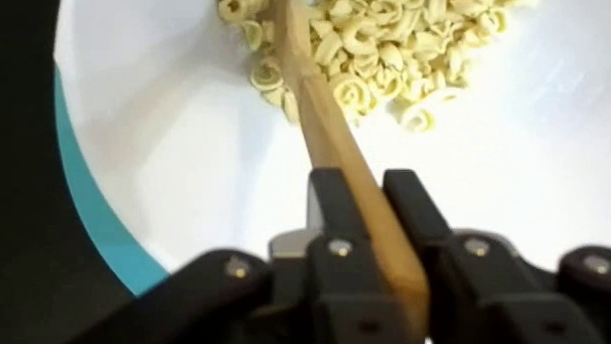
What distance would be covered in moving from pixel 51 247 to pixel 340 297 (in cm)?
39.2

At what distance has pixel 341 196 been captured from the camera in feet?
0.50

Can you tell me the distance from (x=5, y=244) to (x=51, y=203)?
43mm

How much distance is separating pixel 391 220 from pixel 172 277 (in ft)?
0.17

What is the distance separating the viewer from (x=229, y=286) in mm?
115

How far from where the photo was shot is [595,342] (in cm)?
9.9

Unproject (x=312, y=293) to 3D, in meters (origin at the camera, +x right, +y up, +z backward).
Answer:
(0.001, -0.019, -0.117)

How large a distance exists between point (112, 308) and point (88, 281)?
0.03 metres

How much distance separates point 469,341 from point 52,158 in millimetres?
364

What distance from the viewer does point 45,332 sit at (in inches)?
19.23

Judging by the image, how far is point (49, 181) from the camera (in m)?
0.44

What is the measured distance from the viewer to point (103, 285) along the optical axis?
1.573 feet

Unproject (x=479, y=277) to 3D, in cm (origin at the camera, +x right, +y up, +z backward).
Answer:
(2.8, -1.7, -12.1)

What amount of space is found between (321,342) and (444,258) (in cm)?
3.8

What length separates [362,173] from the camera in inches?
6.61

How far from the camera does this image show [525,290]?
11.8 centimetres

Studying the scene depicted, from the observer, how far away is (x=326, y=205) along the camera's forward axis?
5.87 inches

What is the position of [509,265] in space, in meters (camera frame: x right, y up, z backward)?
(0.034, -0.016, -0.127)
